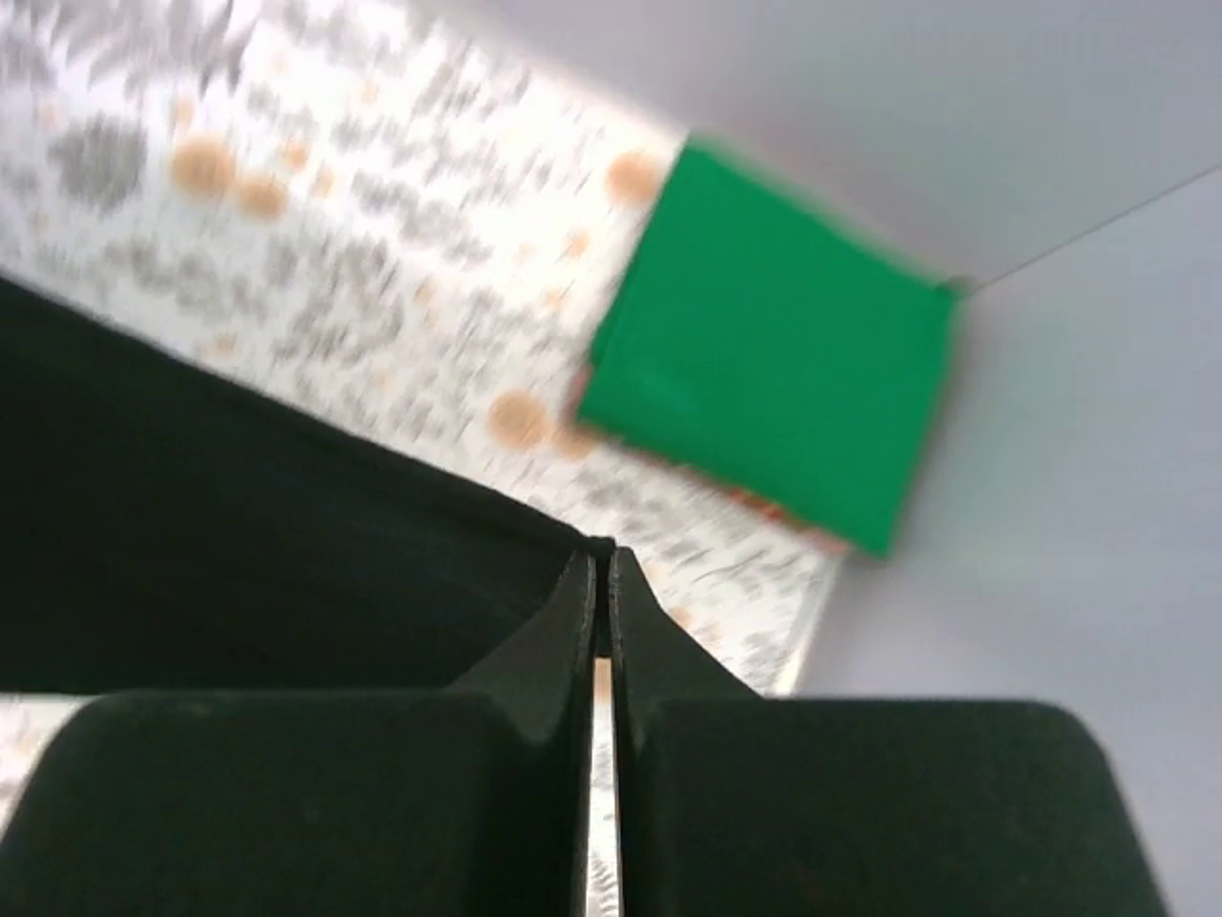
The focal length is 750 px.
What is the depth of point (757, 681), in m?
0.530
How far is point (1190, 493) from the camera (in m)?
0.340
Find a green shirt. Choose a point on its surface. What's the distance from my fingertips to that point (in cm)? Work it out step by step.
Where the fingertips would meet: at (604, 563), depth ≈ 14.9 cm
Green shirt: at (774, 375), depth ≈ 51.3 cm
Forward = object depth − fingertip depth = 51.3 − 14.9 = 36.4 cm
Right of the fingertips ≈ 11.2 cm
Down from the fingertips ≈ -8.2 cm
Distance = √(forward² + right² + down²) = √(36.4² + 11.2² + (-8.2)²) = 39.0 cm
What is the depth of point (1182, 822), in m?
0.280
